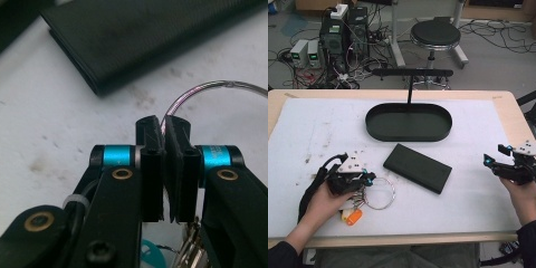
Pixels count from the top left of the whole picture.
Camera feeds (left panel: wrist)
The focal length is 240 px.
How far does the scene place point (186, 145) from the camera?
8.7cm

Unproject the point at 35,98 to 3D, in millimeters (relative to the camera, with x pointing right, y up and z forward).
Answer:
(-68, 24, 168)

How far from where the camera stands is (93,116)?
156mm

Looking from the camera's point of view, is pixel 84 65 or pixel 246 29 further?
pixel 246 29

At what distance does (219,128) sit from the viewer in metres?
0.142

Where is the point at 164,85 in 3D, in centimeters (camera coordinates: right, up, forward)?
(2.1, 3.3, 16.2)

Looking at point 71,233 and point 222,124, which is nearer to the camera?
point 71,233

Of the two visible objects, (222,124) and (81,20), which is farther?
(81,20)

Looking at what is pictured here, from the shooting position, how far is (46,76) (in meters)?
0.177

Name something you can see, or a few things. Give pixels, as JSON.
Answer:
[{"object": "key ring", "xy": [260, 112]}]

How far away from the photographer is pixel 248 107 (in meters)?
0.147

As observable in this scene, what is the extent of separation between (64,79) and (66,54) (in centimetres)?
2.3

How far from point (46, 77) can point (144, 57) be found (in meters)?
0.074

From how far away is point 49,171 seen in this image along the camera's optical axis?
140 mm

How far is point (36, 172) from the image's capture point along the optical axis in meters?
0.140

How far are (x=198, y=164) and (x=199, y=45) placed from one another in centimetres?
12.5

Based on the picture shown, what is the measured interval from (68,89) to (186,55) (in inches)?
3.44

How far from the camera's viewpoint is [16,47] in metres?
0.196
